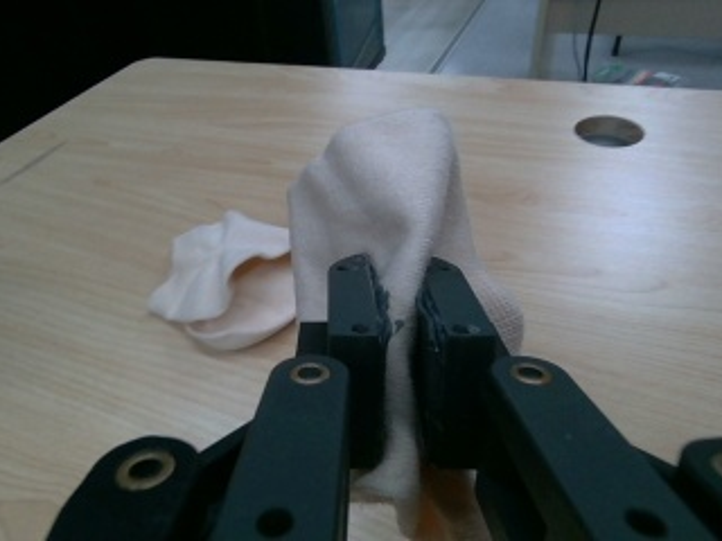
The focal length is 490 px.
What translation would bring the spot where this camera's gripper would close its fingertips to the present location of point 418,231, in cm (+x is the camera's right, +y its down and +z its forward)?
(0.7, -1.6, 0.2)

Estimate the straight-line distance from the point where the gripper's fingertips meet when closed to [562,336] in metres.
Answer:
0.170

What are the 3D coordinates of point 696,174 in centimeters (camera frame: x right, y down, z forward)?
(22.7, -6.5, 33.5)

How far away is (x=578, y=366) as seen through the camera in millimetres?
237

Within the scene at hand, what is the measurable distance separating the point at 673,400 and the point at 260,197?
28.3 cm

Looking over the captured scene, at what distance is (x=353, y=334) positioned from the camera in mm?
78

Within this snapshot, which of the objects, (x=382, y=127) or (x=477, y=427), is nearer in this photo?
(x=477, y=427)

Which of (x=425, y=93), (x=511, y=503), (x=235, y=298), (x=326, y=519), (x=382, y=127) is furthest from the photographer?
(x=425, y=93)

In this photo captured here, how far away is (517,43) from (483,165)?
6.635 ft

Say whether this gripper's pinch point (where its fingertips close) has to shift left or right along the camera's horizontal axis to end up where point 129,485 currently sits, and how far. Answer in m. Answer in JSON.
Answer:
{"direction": "left", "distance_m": 0.032}

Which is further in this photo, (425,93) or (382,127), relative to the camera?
(425,93)

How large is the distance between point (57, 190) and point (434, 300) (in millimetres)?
420

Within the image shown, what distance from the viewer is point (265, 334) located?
26.2 cm

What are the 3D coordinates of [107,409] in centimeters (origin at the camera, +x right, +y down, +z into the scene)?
(-12.9, 7.0, 24.5)

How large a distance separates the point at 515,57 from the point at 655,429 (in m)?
2.069

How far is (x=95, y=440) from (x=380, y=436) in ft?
0.671

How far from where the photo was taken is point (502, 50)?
2056 mm

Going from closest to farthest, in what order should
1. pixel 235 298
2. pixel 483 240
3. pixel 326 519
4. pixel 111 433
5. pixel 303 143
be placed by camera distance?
pixel 326 519, pixel 111 433, pixel 235 298, pixel 483 240, pixel 303 143

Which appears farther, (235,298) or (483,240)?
(483,240)

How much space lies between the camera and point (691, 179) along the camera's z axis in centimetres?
33.3

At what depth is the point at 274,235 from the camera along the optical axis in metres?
0.291

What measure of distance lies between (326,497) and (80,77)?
1087mm

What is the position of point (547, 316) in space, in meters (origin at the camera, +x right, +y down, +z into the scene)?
(0.098, 0.024, 0.260)

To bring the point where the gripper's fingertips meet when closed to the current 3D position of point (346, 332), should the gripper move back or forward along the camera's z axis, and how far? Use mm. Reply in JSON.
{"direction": "back", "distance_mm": 34}

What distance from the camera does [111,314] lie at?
29.2cm

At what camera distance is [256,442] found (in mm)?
58

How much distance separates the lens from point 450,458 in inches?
3.24
